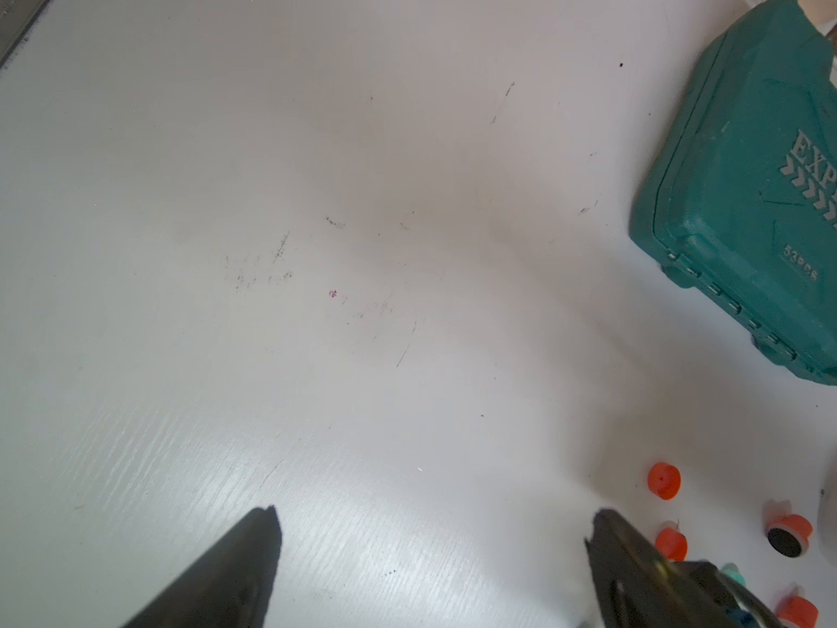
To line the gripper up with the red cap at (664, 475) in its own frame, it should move 18.9 cm to the right and 15.2 cm down.
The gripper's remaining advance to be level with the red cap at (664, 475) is 15.0 cm.
